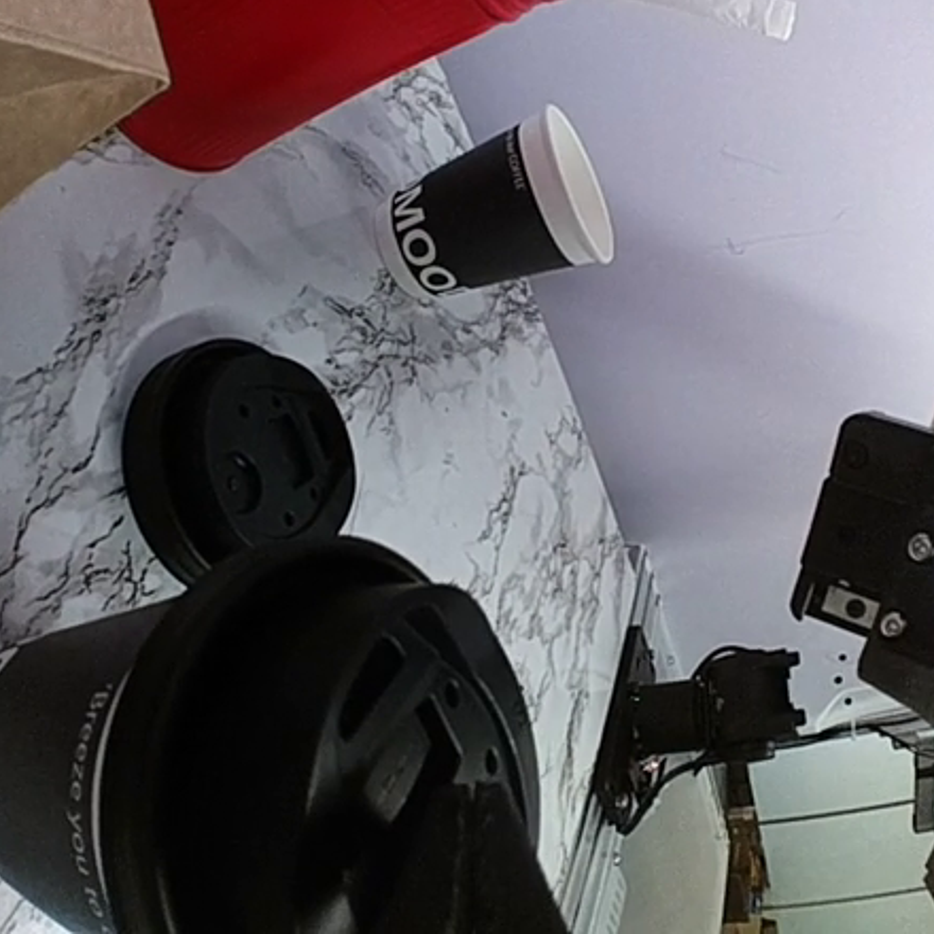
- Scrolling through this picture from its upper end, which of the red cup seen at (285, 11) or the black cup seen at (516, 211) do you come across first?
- The red cup
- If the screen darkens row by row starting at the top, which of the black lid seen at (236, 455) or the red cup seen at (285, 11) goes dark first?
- The red cup
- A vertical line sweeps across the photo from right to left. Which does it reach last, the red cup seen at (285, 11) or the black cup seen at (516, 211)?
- The red cup
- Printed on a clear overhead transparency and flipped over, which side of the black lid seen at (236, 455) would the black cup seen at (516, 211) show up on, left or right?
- Left
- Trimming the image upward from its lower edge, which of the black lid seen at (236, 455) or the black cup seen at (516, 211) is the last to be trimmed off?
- The black cup
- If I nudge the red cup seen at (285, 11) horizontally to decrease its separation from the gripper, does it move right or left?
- Right
